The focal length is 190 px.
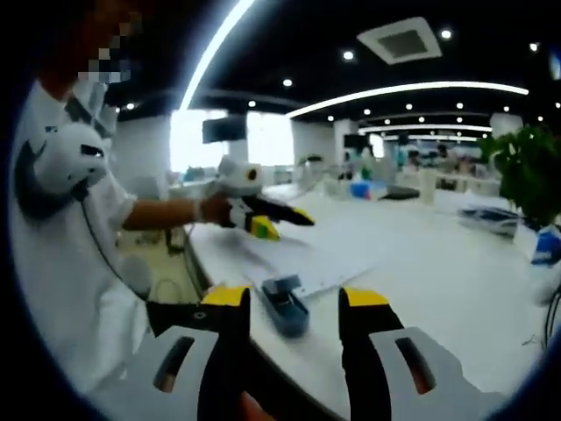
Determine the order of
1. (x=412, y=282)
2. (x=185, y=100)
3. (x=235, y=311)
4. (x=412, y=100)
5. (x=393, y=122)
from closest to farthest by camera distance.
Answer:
(x=235, y=311), (x=412, y=282), (x=185, y=100), (x=412, y=100), (x=393, y=122)

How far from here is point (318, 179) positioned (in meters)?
0.935

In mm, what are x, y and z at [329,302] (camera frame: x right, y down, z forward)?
(41, 105, 179)

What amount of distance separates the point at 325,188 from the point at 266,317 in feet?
2.328

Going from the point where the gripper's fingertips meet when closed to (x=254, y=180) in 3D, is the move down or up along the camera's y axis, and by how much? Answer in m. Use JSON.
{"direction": "up", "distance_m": 0.101}

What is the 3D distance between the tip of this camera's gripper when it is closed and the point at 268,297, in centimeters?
6.1

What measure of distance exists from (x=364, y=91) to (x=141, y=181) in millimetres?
5132

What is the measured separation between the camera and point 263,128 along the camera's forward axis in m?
4.925

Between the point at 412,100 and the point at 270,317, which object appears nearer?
the point at 270,317

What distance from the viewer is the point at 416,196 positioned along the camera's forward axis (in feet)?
2.228

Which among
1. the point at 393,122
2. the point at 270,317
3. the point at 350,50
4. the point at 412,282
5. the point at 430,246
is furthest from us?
the point at 393,122

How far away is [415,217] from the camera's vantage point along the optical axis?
0.424 meters

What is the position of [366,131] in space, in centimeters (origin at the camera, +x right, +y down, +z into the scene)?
(247.8, -240.3, 544.2)

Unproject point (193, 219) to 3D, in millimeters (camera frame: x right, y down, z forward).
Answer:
(-219, 34, 375)

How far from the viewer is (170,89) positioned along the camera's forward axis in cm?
269.4

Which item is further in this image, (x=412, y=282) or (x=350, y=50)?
(x=350, y=50)

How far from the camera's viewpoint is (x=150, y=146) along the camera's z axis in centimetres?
324.7

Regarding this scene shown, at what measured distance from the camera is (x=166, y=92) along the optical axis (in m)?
2.683

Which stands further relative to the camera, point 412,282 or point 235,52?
point 235,52

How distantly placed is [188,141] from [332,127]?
4716 millimetres

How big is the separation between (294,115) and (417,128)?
157.68 inches

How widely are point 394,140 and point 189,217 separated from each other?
602.7 cm

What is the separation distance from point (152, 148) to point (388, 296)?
4.757m

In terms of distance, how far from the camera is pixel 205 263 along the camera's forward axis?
268 mm

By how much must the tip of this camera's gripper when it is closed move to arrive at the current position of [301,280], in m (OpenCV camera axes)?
(0.002, 0.042, 0.097)

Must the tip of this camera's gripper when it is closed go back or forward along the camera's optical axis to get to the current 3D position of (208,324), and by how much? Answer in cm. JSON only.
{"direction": "back", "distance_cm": 6.6}

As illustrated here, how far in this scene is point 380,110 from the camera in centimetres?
479.8
